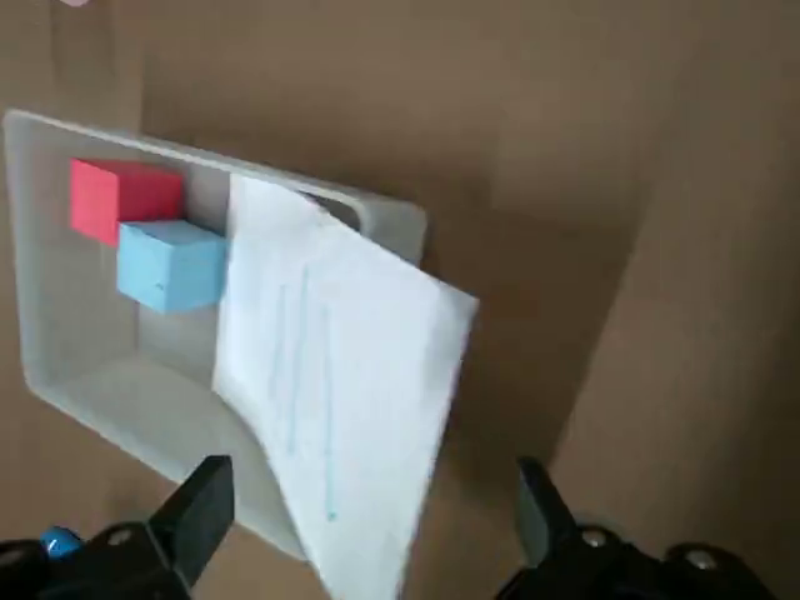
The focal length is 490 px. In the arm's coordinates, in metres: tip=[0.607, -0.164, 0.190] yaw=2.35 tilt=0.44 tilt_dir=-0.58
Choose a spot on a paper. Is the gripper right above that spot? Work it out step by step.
Paper: at (338, 413)
Going straight down, the gripper lands at: (433, 407)
Offset right in the image ≈ -0.074 m
Offset up in the image ≈ -0.034 m
Image right, in the arm's axes = (cos(yaw), sin(yaw)) = (cos(2.35), sin(2.35)) = (-0.703, 0.711)
Image up, in the arm's axes = (-sin(yaw), cos(yaw)) = (-0.711, -0.703)
Move = offset right × image right + offset up × image up = -0.074 × (-0.703, 0.711) + (-0.034) × (-0.711, -0.703) = (0.076, -0.029) m
Goal = tip + move = (0.607, -0.164) + (0.076, -0.029) = (0.683, -0.193) m
Distance to move = √(0.076² + (-0.029)²) = 0.081 m
Lined up (within 0.02 m)? 0.081 ≥ 0.02, so no
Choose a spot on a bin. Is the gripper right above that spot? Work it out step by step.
Bin: at (76, 375)
Going straight down, the gripper lands at: (433, 407)
Offset right in the image ≈ -0.400 m
Offset up in the image ≈ -0.076 m, ignoring height (the point only appears above the landing spot because of the viewpoint)
Image right, in the arm's axes = (cos(yaw), sin(yaw)) = (cos(2.35), sin(2.35)) = (-0.703, 0.711)
Image up, in the arm's axes = (-sin(yaw), cos(yaw)) = (-0.711, -0.703)
Move = offset right × image right + offset up × image up = -0.400 × (-0.703, 0.711) + (-0.076) × (-0.711, -0.703) = (0.335, -0.231) m
Goal = tip + move = (0.607, -0.164) + (0.335, -0.231) = (0.942, -0.395) m
Distance to move = √(0.335² + (-0.231)²) = 0.407 m
Lined up (within 0.02 m)? 0.407 ≥ 0.02, so no
